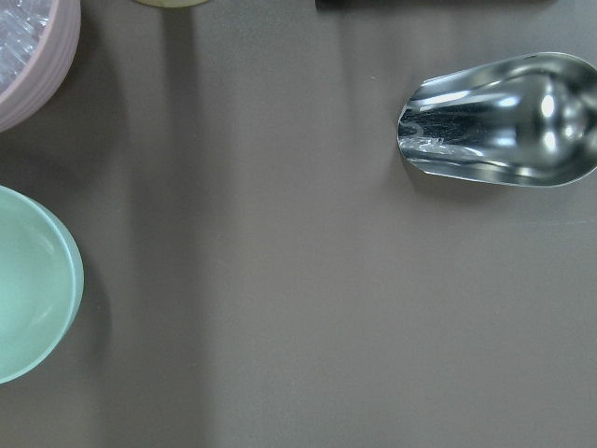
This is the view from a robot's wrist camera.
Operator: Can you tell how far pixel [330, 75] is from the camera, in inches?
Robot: 13.5 in
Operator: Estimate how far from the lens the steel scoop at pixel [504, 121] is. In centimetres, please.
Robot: 32.6 cm
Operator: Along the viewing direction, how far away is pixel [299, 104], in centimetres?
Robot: 34.2 cm
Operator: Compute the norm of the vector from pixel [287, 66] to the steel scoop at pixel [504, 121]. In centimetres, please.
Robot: 17.1 cm
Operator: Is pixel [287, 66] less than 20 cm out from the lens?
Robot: no
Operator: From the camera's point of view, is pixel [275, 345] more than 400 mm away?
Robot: no
